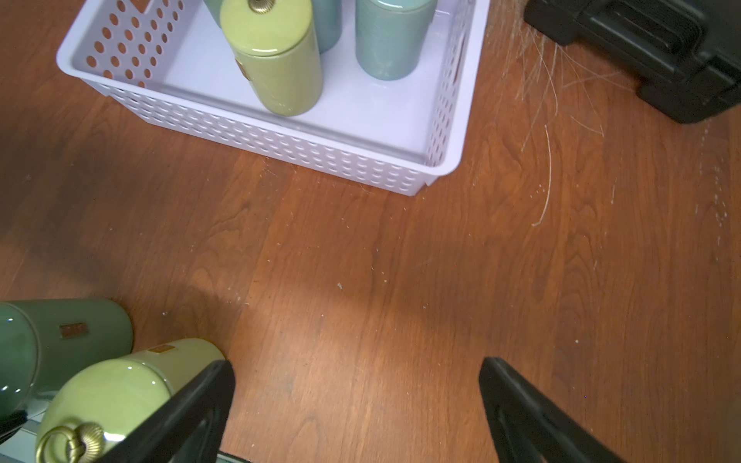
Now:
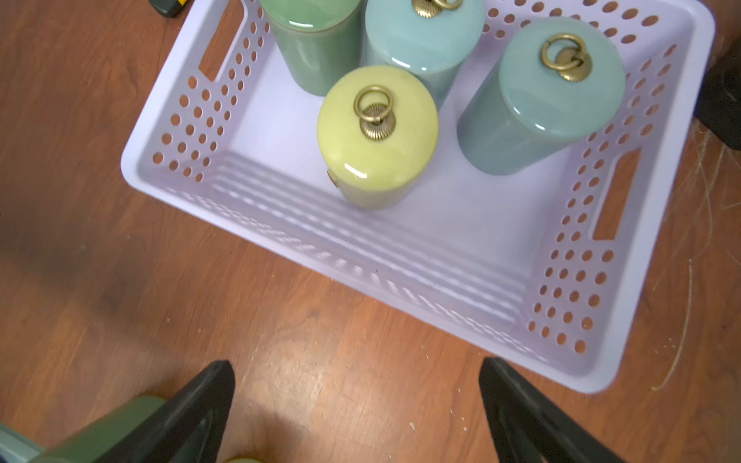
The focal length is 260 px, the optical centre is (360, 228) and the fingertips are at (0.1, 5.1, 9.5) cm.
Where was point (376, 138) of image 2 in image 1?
[262, 12]
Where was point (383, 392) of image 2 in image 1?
[311, 262]
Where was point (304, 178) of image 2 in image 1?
[232, 98]
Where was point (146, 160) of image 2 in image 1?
[79, 57]
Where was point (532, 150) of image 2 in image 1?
[407, 33]
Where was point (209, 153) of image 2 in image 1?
[143, 78]
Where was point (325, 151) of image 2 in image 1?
[230, 37]
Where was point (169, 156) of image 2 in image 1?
[102, 64]
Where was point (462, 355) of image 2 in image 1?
[377, 222]
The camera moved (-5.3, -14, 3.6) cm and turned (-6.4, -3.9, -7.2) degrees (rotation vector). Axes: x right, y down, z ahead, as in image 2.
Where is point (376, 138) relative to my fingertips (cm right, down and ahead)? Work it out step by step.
Same point in image 1: (262, 12)
Lens distortion: small, but non-square pixels can throw off triangulation
Estimated depth ≈ 15.7 cm
Right of the camera ≈ 1.0 cm
Down from the camera ≈ -5.0 cm
Offset = (right, down, depth) − fingertips = (1.0, -5.0, 15.7) − (0.1, 5.1, 9.5) = (0.9, -10.1, 6.2) cm
Between the fingers? no
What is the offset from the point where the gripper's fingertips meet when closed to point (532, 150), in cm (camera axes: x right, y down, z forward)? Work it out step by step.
Same point in image 1: (407, 33)
Lens distortion: small, but non-square pixels can throw off triangulation
Estimated depth ≈ 18.7 cm
Right of the camera ≈ 12.4 cm
Down from the camera ≈ -5.2 cm
Offset = (right, down, depth) − fingertips = (12.4, -5.2, 18.7) − (0.1, 5.1, 9.5) = (12.3, -10.3, 9.2) cm
Between the fingers? no
